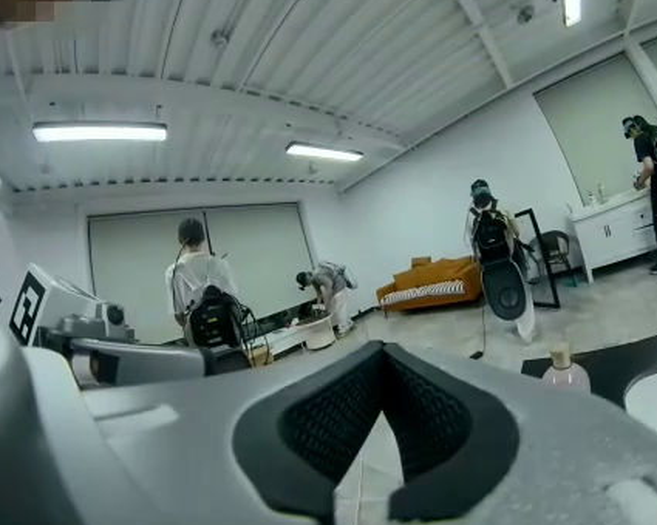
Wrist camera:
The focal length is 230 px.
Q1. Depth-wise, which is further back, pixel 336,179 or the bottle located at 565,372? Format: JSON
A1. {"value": "pixel 336,179"}

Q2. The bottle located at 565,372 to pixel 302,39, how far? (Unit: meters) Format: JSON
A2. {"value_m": 2.33}

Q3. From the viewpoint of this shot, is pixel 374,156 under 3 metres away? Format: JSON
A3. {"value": false}

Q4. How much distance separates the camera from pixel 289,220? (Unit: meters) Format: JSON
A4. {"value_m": 4.41}

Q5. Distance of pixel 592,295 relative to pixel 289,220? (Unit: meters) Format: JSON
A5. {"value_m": 4.58}

